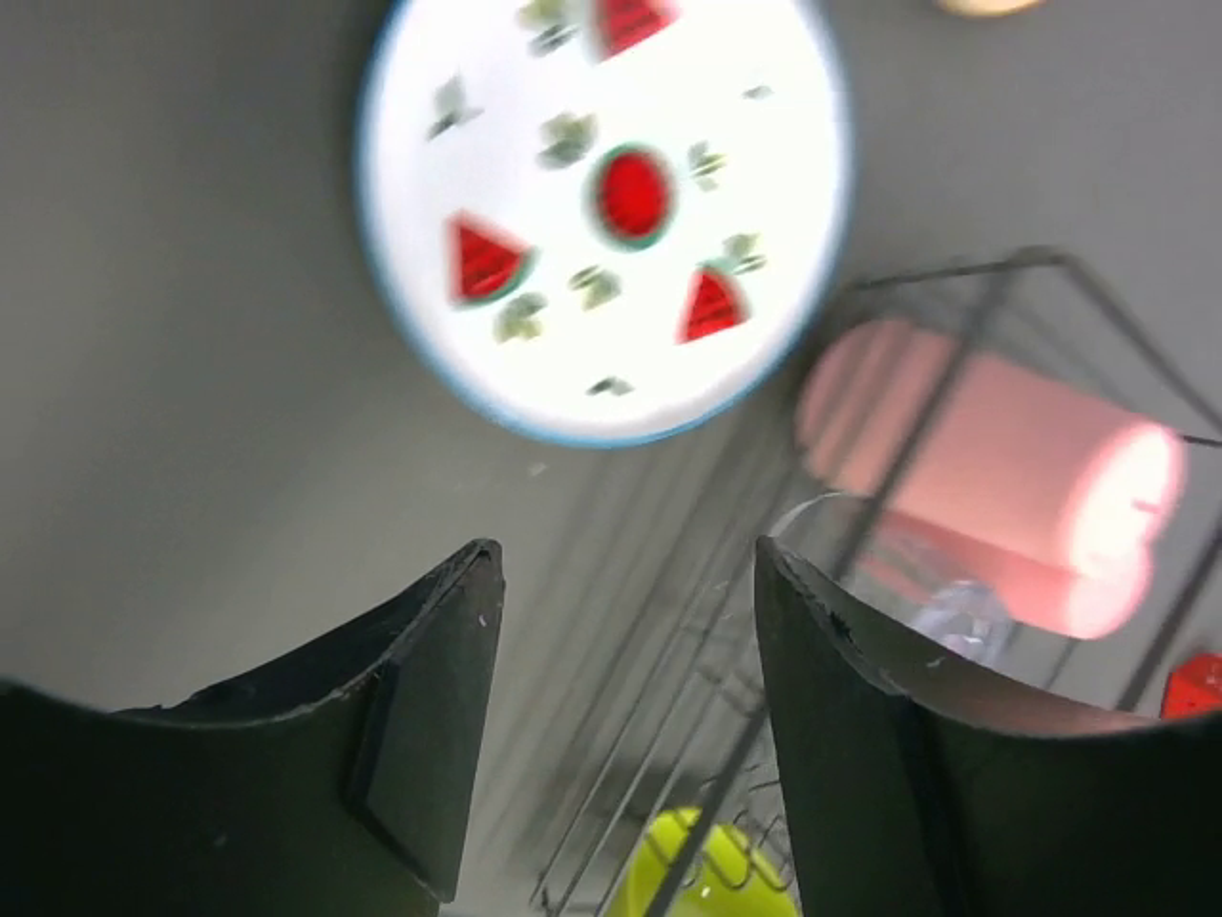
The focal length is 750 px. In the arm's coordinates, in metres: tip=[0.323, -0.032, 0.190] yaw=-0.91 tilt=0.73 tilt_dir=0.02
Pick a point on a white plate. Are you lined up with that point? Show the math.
White plate: pixel (701, 106)
Going straight down, the gripper lands at: (425, 391)
Gap right in the picture ~ 0.120 m
Gap up in the picture ~ 0.110 m
Picture right, in the arm's axes = (cos(yaw), sin(yaw)) = (cos(-0.91), sin(-0.91)) = (0.614, -0.790)
Picture up, in the arm's axes = (-sin(yaw), cos(yaw)) = (0.790, 0.614)
Move = gap right * picture right + gap up * picture up = 0.120 * (0.614, -0.790) + 0.110 * (0.790, 0.614) = (0.161, -0.027) m
New position = tip + move = (0.323, -0.032) + (0.161, -0.027) = (0.484, -0.059) m
Length of the move = sqrt(0.161**2 + (-0.027)**2) = 0.163 m
Lined up (within 0.02 m)? 0.163 >= 0.02, so no
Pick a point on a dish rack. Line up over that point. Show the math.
Dish rack: pixel (680, 736)
Going straight down, the gripper lands at: (425, 391)
Gap right in the picture ~ 0.125 m
Gap up in the picture ~ -0.215 m
Picture right, in the arm's axes = (cos(yaw), sin(yaw)) = (cos(-0.91), sin(-0.91)) = (0.614, -0.790)
Picture up, in the arm's axes = (-sin(yaw), cos(yaw)) = (0.790, 0.614)
Move = gap right * picture right + gap up * picture up = 0.125 * (0.614, -0.790) + (-0.215) * (0.790, 0.614) = (-0.093, -0.231) m
New position = tip + move = (0.323, -0.032) + (-0.093, -0.231) = (0.230, -0.263) m
Length of the move = sqrt((-0.093)**2 + (-0.231)**2) = 0.249 m
Lined up before the move (within 0.02 m)? 0.249 >= 0.02, so no
